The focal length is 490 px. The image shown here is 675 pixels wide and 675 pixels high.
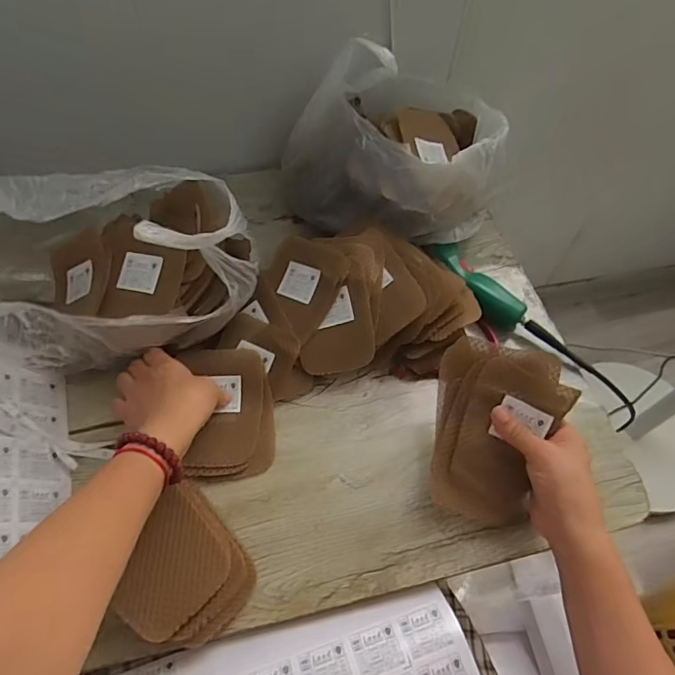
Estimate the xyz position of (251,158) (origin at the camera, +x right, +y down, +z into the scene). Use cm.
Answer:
(-14.7, -30.6, 83.2)

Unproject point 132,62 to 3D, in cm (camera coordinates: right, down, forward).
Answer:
(-31.6, -42.4, 74.7)

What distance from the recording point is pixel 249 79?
2.672 feet

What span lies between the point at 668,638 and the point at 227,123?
1.054 metres

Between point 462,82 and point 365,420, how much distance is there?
1862mm

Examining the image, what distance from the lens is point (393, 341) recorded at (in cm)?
54.6

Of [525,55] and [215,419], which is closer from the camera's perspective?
[215,419]

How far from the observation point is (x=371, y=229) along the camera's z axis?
22.92 inches

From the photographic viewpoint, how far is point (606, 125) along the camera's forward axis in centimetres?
165.4

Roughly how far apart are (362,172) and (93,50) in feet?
1.550

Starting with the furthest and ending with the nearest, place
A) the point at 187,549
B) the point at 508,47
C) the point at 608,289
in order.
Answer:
the point at 508,47
the point at 608,289
the point at 187,549

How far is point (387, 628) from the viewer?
42.1cm

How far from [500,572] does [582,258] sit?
1368 mm

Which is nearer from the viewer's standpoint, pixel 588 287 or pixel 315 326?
pixel 315 326

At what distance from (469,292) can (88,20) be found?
0.674 metres

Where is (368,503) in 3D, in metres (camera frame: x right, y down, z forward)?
(0.031, 0.165, 0.483)

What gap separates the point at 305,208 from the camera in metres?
0.678

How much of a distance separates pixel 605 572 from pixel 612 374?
97.0 centimetres

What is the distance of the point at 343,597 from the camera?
0.435 m

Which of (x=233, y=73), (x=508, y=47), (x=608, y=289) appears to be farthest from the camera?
(x=508, y=47)

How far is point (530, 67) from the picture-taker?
177.8cm

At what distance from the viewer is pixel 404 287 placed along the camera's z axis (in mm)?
540

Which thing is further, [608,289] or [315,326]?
[608,289]
